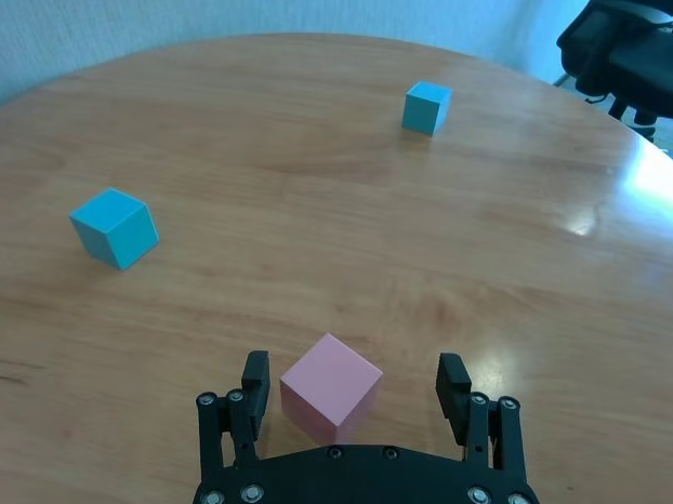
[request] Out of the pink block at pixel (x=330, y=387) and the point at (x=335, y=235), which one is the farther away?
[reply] The point at (x=335, y=235).
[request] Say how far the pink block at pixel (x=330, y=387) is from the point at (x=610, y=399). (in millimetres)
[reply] 139mm.
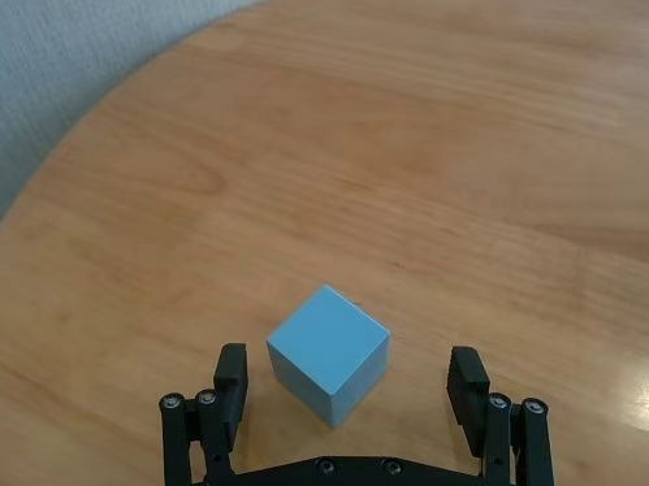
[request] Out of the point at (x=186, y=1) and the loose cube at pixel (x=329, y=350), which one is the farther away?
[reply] The point at (x=186, y=1).
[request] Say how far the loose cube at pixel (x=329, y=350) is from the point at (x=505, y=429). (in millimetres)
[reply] 57mm.
